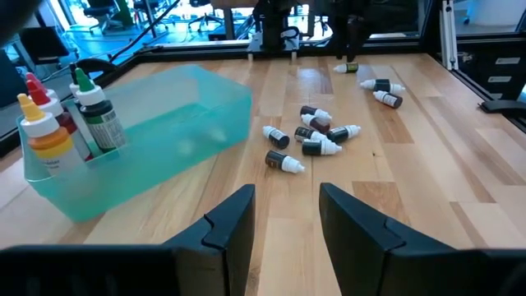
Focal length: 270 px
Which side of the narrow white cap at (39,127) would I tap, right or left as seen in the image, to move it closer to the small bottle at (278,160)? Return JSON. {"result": "left"}
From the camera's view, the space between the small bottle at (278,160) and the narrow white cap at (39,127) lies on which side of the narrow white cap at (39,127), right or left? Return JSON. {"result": "right"}
